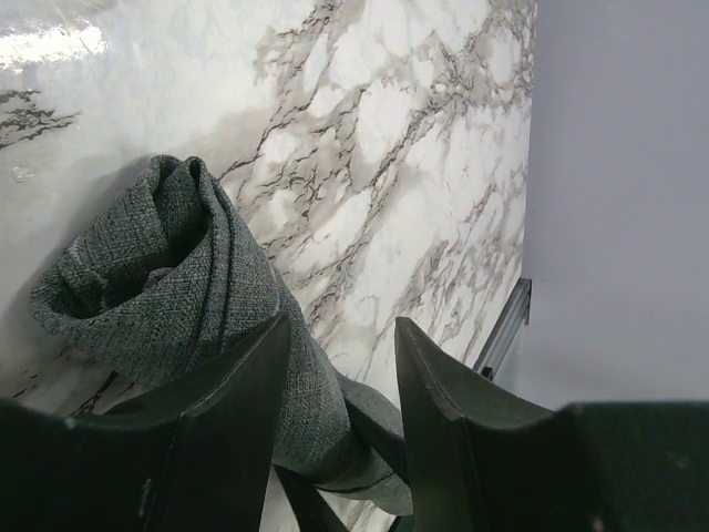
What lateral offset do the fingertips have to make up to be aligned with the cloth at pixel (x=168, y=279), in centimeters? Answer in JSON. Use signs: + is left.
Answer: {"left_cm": 4.4}
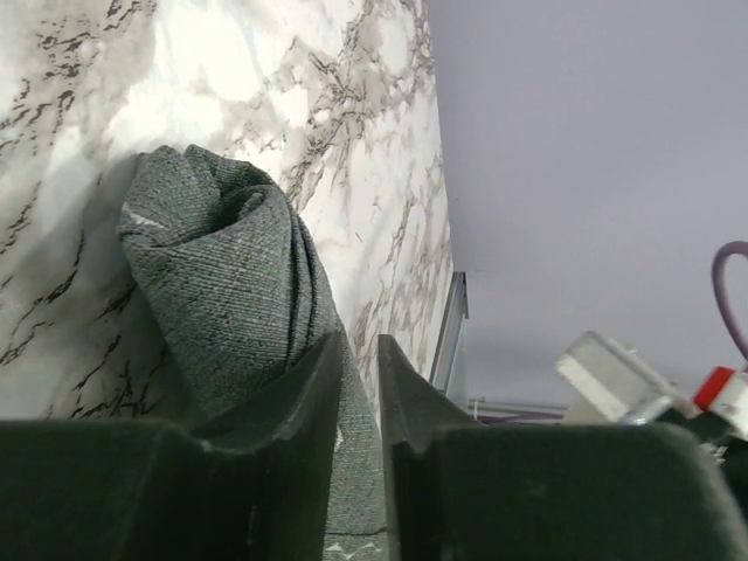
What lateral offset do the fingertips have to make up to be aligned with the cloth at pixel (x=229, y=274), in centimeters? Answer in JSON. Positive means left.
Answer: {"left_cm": 2.7}
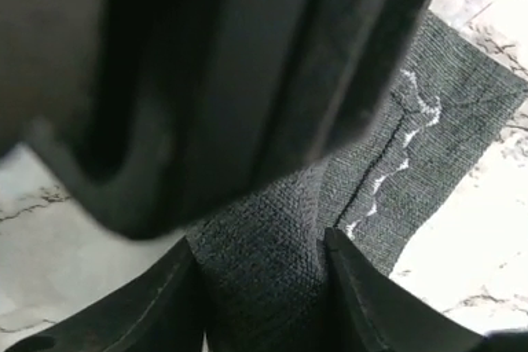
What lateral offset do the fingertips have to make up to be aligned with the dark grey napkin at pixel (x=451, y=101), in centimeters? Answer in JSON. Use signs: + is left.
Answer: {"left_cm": -5.6}
